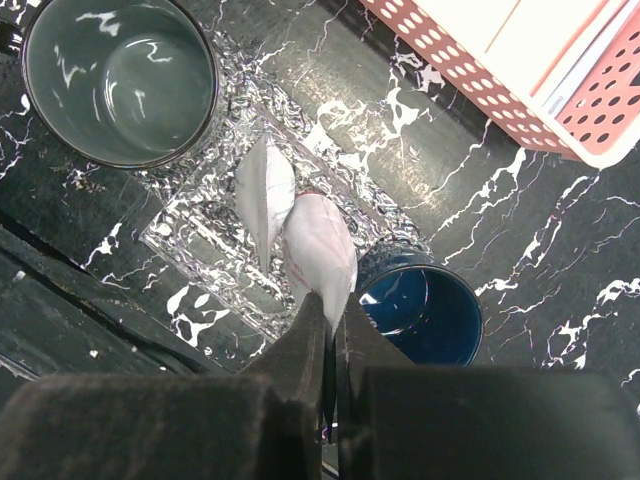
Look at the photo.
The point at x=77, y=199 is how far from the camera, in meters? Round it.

Roughly 0.31 m.

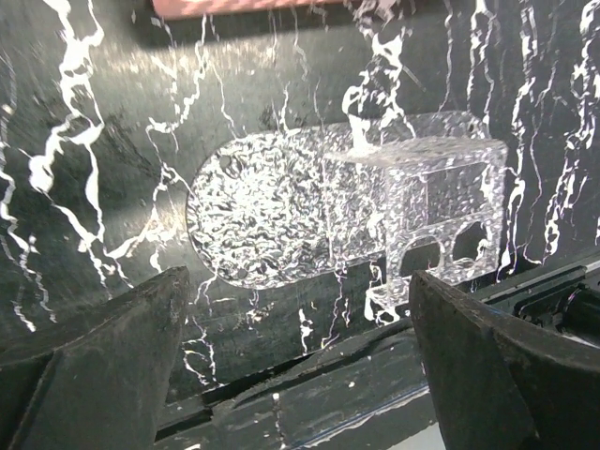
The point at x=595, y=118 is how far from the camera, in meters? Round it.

Roughly 0.45 m.

